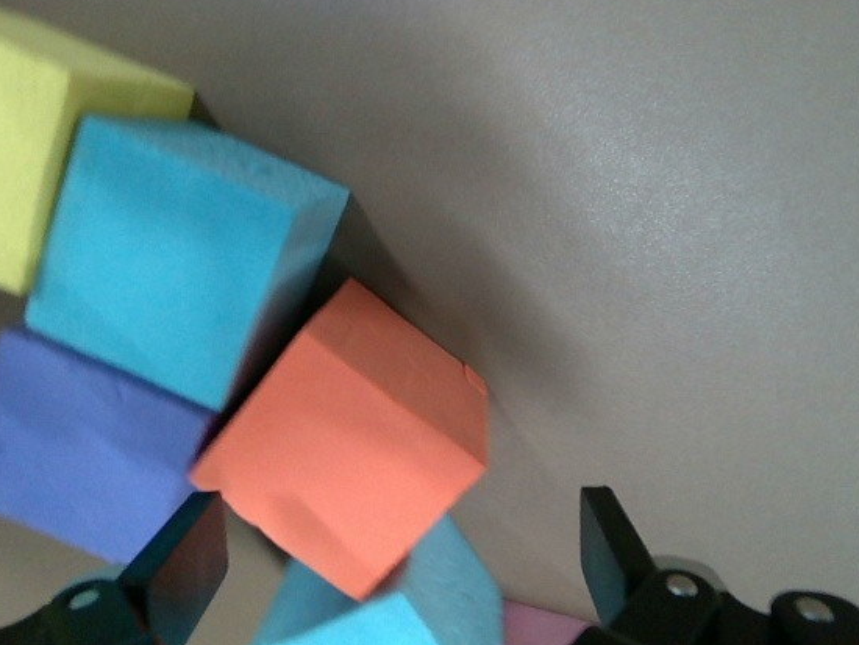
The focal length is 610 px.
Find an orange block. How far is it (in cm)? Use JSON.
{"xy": [355, 444], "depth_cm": 16.3}
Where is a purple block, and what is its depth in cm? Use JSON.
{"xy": [81, 455], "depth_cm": 17.1}
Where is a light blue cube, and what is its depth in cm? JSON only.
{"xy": [188, 236], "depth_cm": 15.4}
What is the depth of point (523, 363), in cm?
21.5
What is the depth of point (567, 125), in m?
0.196
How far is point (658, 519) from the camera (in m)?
0.225
